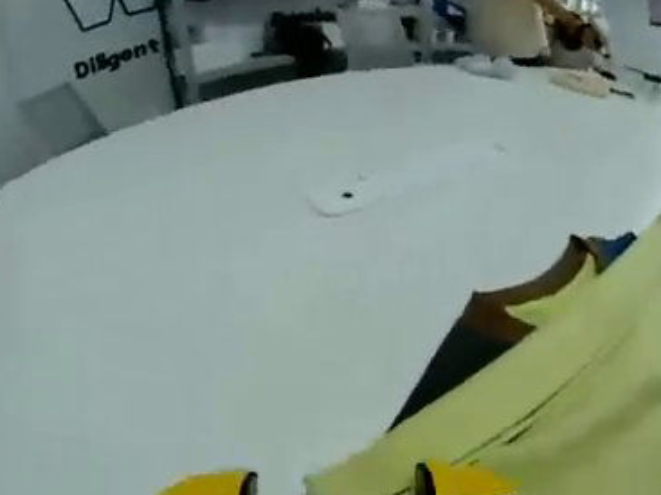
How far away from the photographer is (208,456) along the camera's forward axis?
146 millimetres

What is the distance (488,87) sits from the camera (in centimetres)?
75.9

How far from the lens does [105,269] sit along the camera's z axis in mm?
275

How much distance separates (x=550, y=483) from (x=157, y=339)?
21.9 centimetres

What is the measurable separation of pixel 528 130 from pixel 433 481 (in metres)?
0.540

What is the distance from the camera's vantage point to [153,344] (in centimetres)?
20.4

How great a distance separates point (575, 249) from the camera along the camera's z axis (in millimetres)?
247

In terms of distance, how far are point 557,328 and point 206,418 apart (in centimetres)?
19.0

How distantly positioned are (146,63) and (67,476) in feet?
7.914

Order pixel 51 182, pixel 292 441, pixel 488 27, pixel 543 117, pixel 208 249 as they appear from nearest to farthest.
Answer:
pixel 292 441 → pixel 208 249 → pixel 51 182 → pixel 543 117 → pixel 488 27

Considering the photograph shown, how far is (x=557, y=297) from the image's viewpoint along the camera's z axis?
0.206 metres

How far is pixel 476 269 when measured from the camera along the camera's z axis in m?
0.239

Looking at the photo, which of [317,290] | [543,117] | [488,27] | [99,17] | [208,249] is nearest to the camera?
[317,290]

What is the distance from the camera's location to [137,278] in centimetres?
26.0

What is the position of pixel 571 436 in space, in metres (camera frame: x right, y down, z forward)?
(0.107, 0.079, 0.127)

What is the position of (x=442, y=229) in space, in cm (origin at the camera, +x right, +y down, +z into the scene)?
(8.4, -1.5, 27.9)

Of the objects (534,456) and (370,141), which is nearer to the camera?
(534,456)

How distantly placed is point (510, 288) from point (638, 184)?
0.325m

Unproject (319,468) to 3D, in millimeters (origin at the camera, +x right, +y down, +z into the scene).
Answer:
(-5, 91, 139)

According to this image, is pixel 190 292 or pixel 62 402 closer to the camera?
pixel 62 402

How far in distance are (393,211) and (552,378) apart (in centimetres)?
18.5

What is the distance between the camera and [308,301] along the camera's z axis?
22.5 centimetres

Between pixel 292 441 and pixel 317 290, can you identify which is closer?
pixel 292 441
